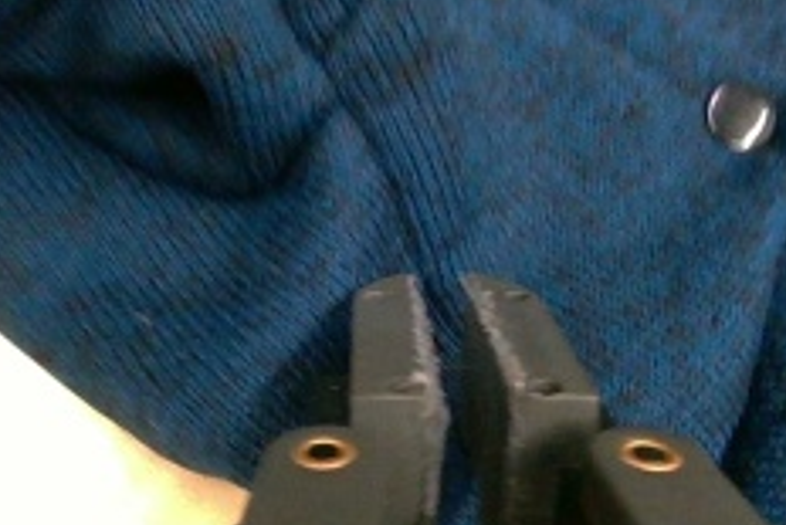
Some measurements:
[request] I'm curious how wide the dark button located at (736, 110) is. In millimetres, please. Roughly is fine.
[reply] 11 millimetres
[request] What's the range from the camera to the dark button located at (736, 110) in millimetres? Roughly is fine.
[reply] 119 millimetres
